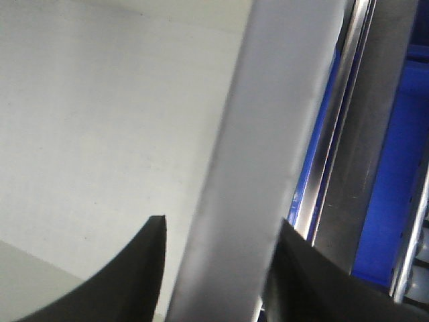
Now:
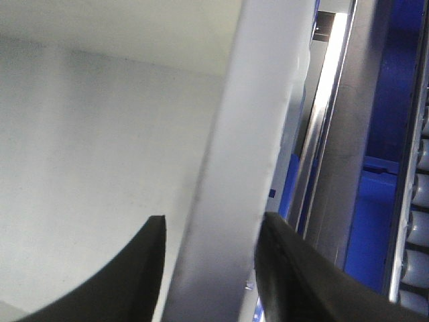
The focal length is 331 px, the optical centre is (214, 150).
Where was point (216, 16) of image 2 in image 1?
out of view
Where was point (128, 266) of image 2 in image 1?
on the gripper
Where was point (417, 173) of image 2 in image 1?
out of view
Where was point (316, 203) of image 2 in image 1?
[361, 73]
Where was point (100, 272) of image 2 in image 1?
on the gripper
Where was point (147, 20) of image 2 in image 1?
out of view
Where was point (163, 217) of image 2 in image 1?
on the gripper
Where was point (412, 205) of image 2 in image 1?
out of view
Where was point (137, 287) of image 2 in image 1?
on the gripper
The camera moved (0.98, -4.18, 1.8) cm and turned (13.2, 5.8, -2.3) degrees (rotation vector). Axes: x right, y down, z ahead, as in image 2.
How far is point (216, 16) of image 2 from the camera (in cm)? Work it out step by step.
In image 1: out of view, so can't triangulate
Depth by eye ~ 17.3 cm
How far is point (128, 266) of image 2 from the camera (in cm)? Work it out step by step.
In image 1: it moves with the camera, so can't triangulate
Depth by eye ~ 8.1 cm
